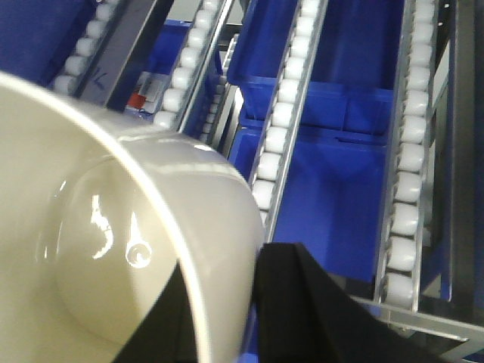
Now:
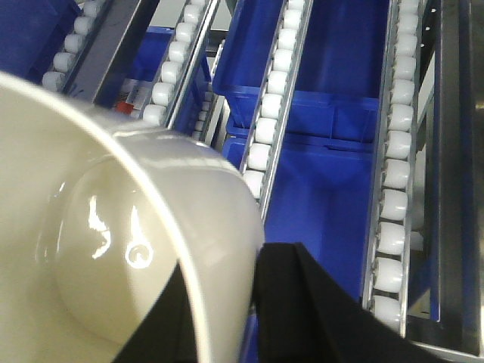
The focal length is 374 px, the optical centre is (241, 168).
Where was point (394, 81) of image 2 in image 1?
[410, 68]
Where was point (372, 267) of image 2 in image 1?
[386, 246]
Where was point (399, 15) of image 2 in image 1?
[416, 5]
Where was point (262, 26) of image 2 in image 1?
[275, 18]
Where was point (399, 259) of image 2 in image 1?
[413, 238]
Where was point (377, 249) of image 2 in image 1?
[391, 229]
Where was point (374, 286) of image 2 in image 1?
[388, 265]
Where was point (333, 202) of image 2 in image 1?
[343, 194]
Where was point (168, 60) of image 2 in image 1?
[187, 46]
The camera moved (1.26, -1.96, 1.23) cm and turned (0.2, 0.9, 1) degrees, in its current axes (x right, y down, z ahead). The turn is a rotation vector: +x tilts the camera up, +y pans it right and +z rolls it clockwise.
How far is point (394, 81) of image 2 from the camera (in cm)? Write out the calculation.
In image 1: (410, 68)
Lens distortion: small
Without the rotation = (410, 68) rotated by (-0.2, -0.9, -1) degrees = (401, 67)
Shift in y = 67 - 81 = -14 px
Pixels from centre = 67 - 168 = -101 px
Depth = (focal length * move down - pixels from centre * move ahead) / shift = (374 * (-1.96) - (-101) * 1.23) / (-14) = (-733.04 - (-124.23)) / (-14) = -608.81 / (-14) = 43.5 cm
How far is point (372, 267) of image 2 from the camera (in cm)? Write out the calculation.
In image 1: (386, 246)
Lens distortion: small
Without the rotation = (386, 246) rotated by (-0.2, -0.9, -1) degrees = (381, 244)
Shift in y = 244 - 267 = -23 px
Pixels from centre = 244 - 168 = 76 px
Depth = (focal length * move down - pixels from centre * move ahead) / shift = (374 * (-1.96) - 76 * 1.23) / (-23) = (-733.04 - 93.48) / (-23) = -826.52 / (-23) = 35.9 cm
